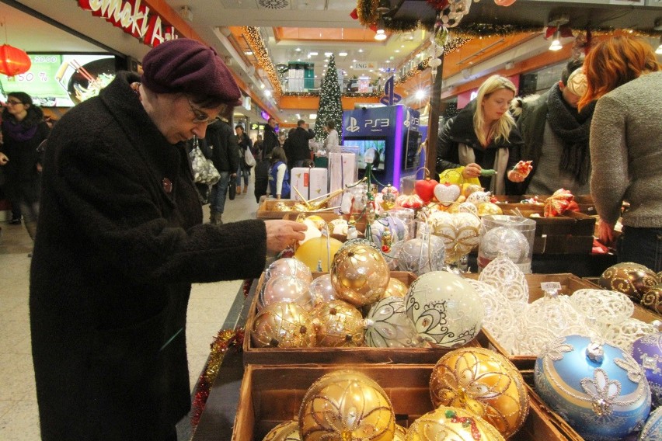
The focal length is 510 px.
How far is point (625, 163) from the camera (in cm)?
153.7
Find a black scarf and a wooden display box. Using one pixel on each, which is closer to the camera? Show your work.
Black scarf: pixel (571, 133), depth ≈ 229.3 cm
Wooden display box: pixel (339, 352), depth ≈ 88.3 cm
Comparison: 88.3 < 229.3
Answer: wooden display box
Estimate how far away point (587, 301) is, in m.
1.076
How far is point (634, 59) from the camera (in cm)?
158.0
